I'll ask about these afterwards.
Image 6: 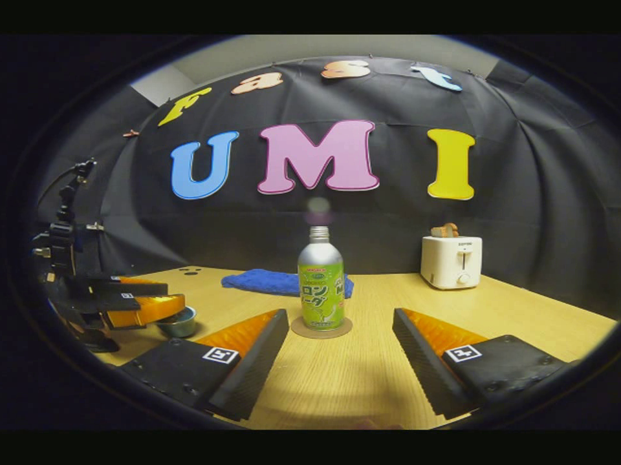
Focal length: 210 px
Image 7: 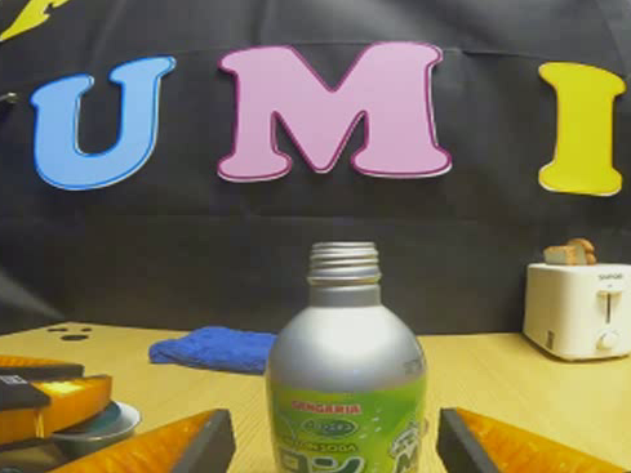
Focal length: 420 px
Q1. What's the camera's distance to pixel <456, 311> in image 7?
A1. 25.3 inches

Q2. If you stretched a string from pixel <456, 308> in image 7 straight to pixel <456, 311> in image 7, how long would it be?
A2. 0.2 inches

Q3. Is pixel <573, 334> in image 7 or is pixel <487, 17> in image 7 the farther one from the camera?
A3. pixel <487, 17> in image 7

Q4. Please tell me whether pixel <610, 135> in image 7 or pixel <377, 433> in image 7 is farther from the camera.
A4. pixel <610, 135> in image 7

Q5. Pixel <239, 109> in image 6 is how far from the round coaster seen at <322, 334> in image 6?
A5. 32.0 inches

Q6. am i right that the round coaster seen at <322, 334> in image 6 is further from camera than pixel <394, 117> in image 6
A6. no

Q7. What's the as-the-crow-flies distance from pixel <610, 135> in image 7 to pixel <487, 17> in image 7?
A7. 12.4 inches

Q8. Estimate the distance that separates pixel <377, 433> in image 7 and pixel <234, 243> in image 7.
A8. 21.6 inches

